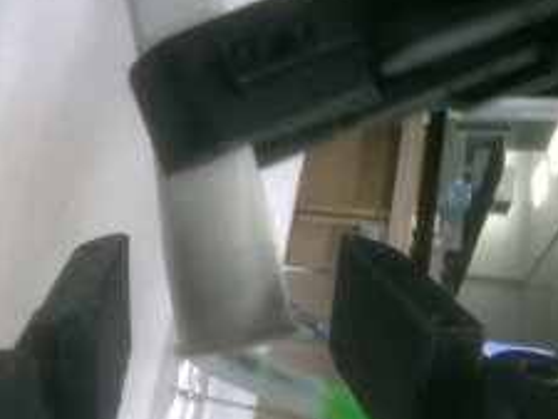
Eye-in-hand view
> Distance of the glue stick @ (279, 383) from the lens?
It's roughly 0.293 m from the lens.
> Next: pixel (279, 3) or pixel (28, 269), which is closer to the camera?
That would be pixel (279, 3).
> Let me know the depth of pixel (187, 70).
Approximately 0.097 m.
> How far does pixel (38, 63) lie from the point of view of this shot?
0.173 m.
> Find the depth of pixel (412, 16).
It's roughly 0.100 m from the lens.
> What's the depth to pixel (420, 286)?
Around 0.083 m.
